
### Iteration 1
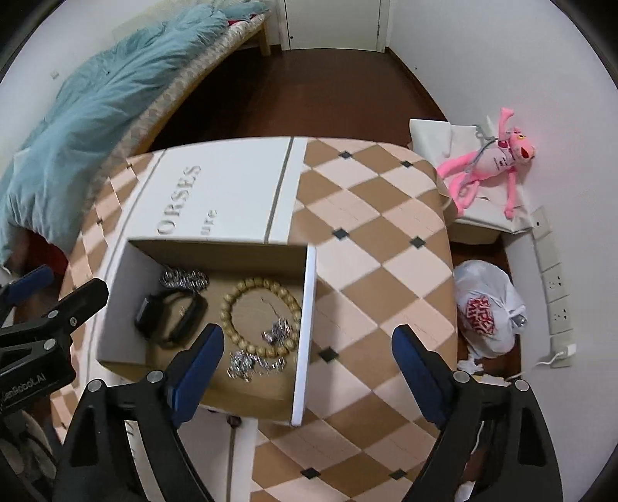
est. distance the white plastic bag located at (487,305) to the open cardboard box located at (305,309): 55 cm.
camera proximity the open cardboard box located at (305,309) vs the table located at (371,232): The open cardboard box.
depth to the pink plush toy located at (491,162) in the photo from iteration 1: 50 cm.

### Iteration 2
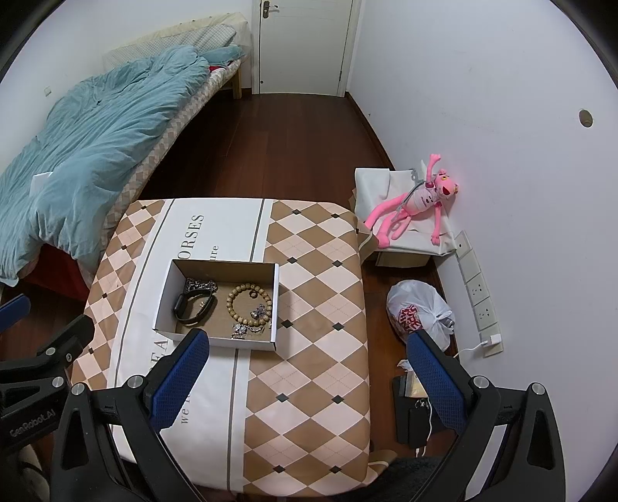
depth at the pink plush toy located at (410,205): 84 cm.
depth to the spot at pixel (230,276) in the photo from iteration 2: 38 cm.
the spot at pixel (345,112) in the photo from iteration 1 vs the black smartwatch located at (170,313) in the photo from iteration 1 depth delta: 81 cm.
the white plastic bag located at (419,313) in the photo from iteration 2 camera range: 68 cm.
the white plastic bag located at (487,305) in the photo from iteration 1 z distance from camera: 46 cm.
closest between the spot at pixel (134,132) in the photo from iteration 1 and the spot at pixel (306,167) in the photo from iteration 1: The spot at pixel (306,167) in the photo from iteration 1.
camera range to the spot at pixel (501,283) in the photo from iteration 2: 54 cm.
